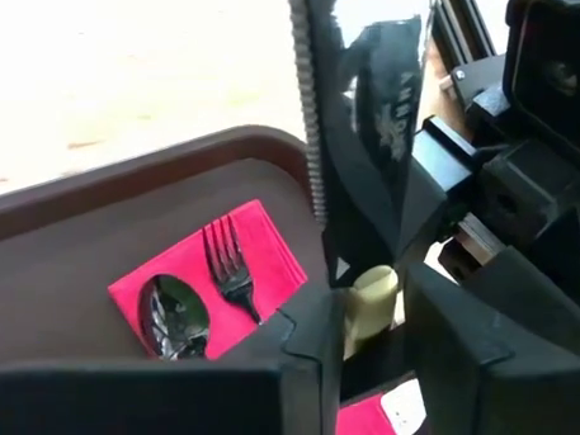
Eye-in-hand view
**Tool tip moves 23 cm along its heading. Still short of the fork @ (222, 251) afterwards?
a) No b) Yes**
a)

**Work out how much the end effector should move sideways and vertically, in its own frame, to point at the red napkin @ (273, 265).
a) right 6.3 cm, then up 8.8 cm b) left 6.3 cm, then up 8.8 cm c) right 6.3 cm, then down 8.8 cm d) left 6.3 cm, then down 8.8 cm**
d)

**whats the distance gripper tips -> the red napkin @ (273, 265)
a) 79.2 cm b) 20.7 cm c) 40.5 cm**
b)

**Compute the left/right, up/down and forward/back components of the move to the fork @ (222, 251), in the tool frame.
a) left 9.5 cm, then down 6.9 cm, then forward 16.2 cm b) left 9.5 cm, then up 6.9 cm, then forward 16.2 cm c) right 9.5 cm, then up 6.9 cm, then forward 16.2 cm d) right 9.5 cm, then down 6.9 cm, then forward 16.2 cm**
a)

